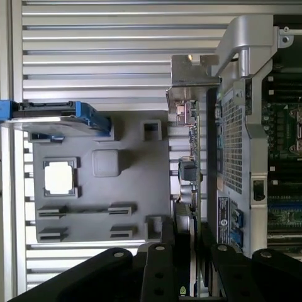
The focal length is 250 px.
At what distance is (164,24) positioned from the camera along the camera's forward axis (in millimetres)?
402

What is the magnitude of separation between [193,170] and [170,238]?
0.05 meters

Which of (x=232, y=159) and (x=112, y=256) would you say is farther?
(x=232, y=159)

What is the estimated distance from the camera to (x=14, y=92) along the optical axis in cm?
41.6

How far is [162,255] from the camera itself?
4.16 inches

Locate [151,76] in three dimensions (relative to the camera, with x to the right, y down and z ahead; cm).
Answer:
(0.2, -12.0, 40.3)

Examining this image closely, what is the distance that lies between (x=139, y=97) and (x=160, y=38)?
0.10 meters

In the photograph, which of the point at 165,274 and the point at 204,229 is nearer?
the point at 165,274

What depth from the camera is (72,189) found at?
1.289 ft

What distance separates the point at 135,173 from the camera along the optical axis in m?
0.40

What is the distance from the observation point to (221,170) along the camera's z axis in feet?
1.14

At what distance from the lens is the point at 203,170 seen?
0.38 m

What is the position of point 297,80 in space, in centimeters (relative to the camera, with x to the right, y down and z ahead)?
(22.7, -10.9, 37.0)

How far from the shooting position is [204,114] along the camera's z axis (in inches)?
14.91

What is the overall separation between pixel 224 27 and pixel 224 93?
14.2cm

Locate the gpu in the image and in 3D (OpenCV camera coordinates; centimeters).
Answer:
(189, 170), at (2.6, 1.3, 16.2)

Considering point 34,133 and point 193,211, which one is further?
point 34,133

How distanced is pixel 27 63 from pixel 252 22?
35.0 centimetres
